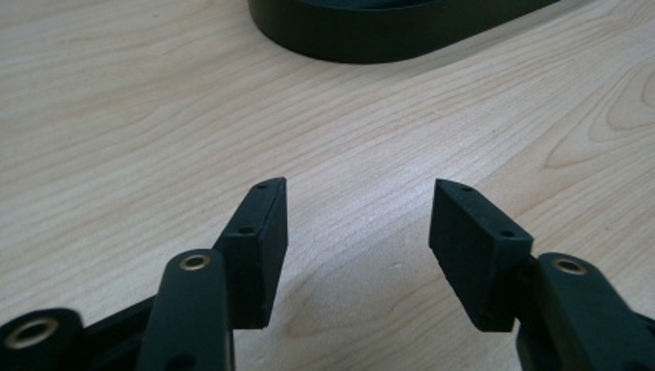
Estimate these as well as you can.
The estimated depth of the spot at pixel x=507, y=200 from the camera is 14 cm.
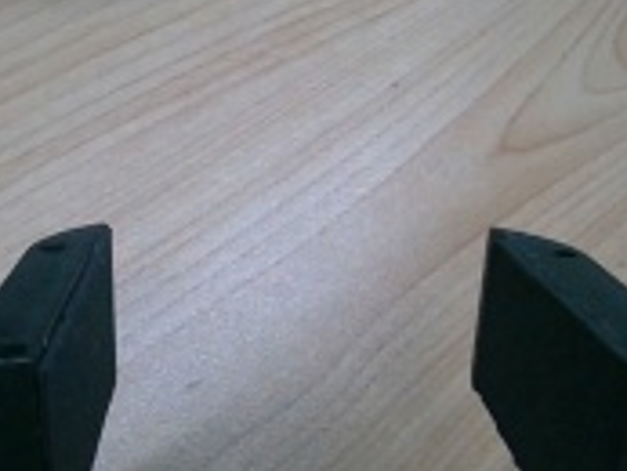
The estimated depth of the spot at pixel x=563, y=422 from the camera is 8 cm.
